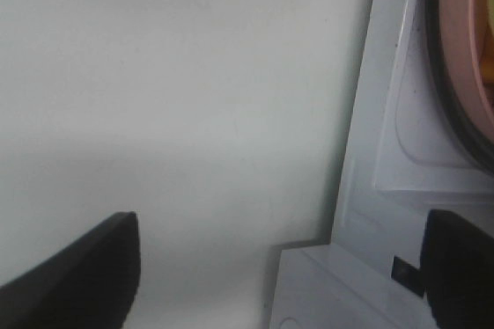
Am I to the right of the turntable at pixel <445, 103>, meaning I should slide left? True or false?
False

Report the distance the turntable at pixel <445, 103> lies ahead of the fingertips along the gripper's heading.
The turntable at pixel <445, 103>: 14.6cm.

